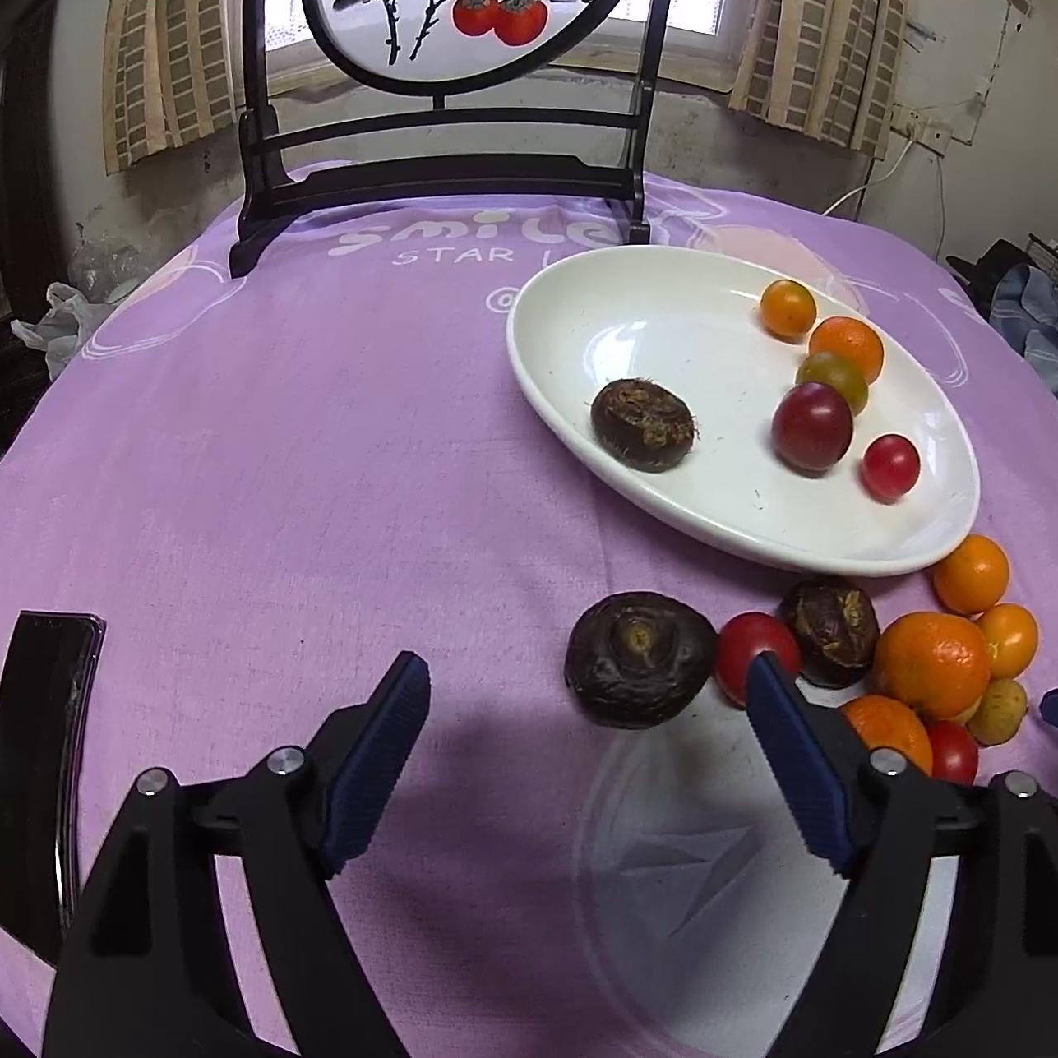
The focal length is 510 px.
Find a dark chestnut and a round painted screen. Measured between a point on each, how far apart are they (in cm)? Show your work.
Dark chestnut: pixel (639, 660), depth ≈ 14.4 cm
Round painted screen: pixel (438, 179), depth ≈ 35.2 cm
Offset in the image plane ≈ 37.5 cm
Depth offset = 35.2 - 14.4 = 20.8 cm
Distance = √(offset in the image plane² + depth offset²) = √(37.5² + 20.8²) = 42.9 cm
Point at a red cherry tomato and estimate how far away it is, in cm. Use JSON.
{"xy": [890, 467], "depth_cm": 20.3}
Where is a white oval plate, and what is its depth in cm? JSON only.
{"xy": [676, 319], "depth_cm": 28.6}
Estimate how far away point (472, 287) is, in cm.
29.0
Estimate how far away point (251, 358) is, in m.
0.236
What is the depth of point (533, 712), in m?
0.151
